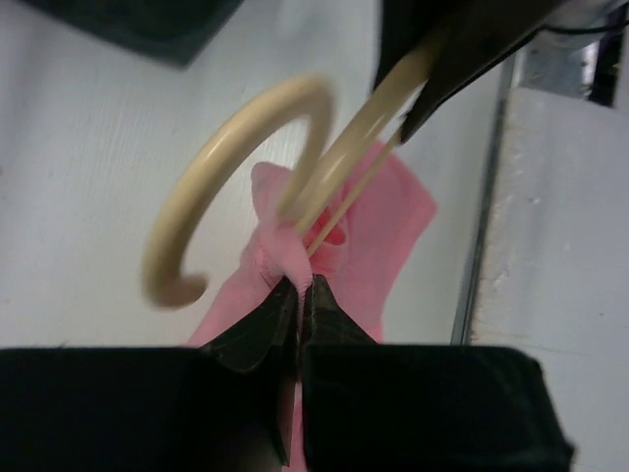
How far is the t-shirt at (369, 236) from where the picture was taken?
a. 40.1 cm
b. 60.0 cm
a. 40.1 cm

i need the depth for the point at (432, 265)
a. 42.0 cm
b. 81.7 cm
a. 42.0 cm

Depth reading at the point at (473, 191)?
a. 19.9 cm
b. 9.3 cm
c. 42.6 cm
c. 42.6 cm

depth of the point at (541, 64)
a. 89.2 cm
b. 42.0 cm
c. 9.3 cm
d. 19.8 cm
b. 42.0 cm

